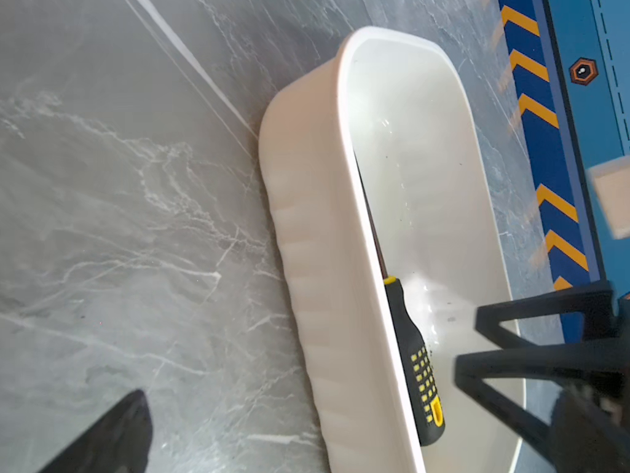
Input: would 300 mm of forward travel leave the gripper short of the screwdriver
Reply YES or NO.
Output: NO
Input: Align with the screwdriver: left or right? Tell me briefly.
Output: The screwdriver? right.
